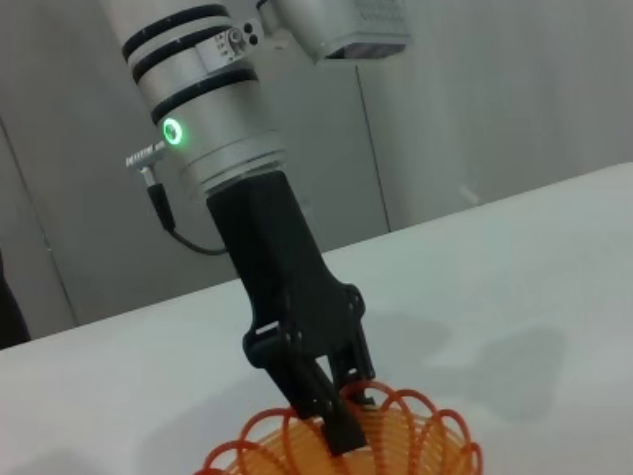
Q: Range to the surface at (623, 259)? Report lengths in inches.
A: 29.0 in.
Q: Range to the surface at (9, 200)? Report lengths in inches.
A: 79.8 in.
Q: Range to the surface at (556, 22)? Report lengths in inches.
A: 43.0 in.
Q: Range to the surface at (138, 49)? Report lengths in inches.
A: 18.3 in.
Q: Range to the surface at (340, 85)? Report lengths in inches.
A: 82.2 in.
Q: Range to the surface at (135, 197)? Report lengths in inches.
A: 81.9 in.
